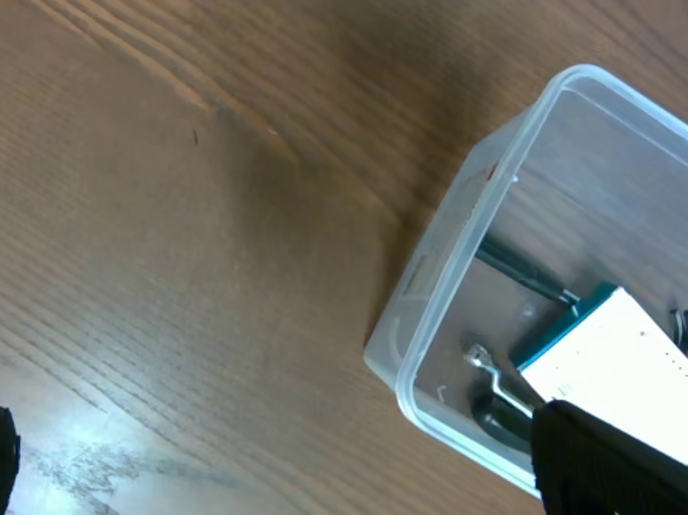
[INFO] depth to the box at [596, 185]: 341 millimetres
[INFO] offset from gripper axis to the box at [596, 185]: 207 millimetres to the right, 40 millimetres down
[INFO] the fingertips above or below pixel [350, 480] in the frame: above
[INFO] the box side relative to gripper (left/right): right
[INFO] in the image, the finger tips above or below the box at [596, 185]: below
